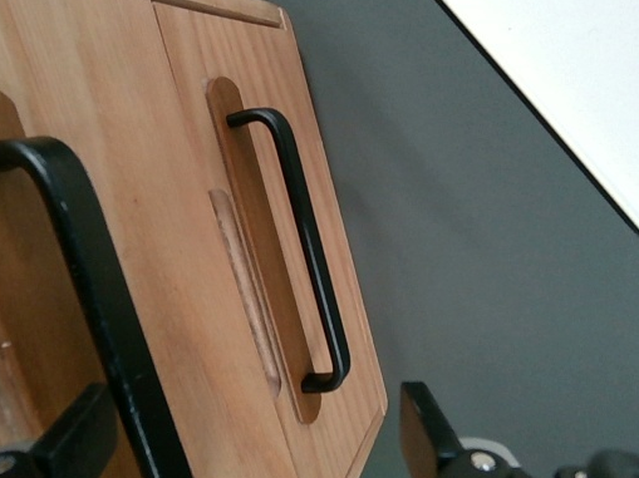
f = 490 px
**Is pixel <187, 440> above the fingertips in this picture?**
no

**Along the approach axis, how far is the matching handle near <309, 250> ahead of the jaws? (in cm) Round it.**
12

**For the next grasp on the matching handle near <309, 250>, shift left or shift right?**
right

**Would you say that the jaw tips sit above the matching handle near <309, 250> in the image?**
no

